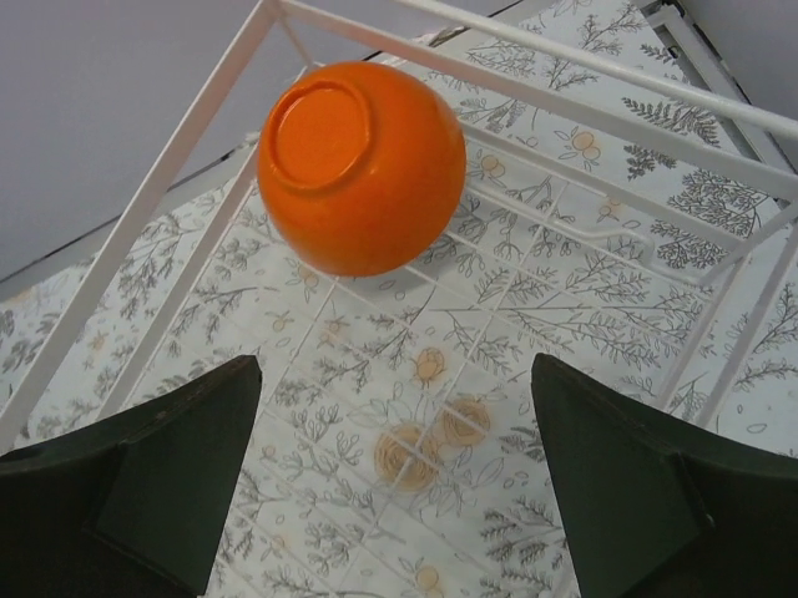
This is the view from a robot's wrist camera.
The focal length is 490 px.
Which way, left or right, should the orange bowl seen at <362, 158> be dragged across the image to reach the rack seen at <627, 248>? right
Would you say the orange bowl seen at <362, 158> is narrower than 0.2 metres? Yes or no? yes
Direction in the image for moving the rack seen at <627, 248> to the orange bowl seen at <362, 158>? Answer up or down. up
